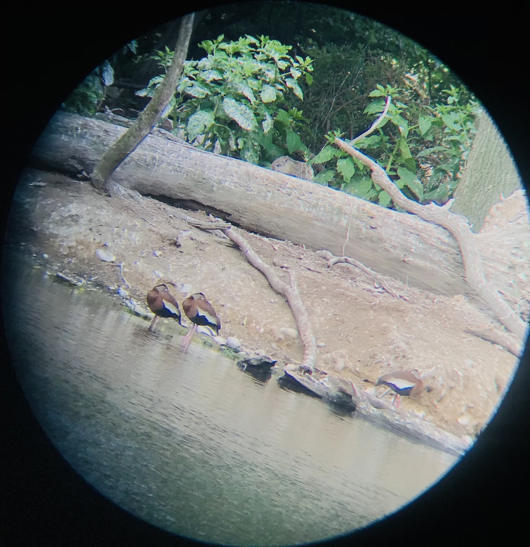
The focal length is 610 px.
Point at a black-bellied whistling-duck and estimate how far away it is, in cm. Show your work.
Location: (199, 315)
Opposite edges: (186, 350), (200, 292)
Size in pixels = √((200 − 186)² + (350 − 292)²) = 60 px
Physical size ≈ 30.2 cm
Distance = focal length × physical size / size in pixels = 610 × 30.2 / 60 = 307.0 cm
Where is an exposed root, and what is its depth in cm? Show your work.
Location: (456, 232)
Opposite edges: (338, 138), (525, 335)
Size in pixels = √((525 − 338)² + (335 − 138)²) = 272 px
Physical size ≈ 163.7 cm
Distance = focal length × physical size / size in pixels = 610 × 163.7 / 272 = 367.1 cm
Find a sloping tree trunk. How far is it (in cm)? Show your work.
Location: (147, 111)
Opposite edges: (98, 188), (193, 14)
Size in pixels = √((193 − 98)² + (188 − 14)²) = 198 px
Physical size ≈ 121.4 cm
Distance = focal length × physical size / size in pixels = 610 × 121.4 / 198 = 374.0 cm
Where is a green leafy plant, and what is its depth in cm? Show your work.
Location: (238, 98)
Opposite edges: (138, 92), (301, 111)
Size in pixels = √((301 − 138)² + (111 − 92)²) = 164 px
Physical size ≈ 105.4 cm
Distance = focal length × physical size / size in pixels = 610 × 105.4 / 164 = 392.0 cm
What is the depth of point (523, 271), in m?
3.487
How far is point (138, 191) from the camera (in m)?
3.789
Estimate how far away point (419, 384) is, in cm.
287.1
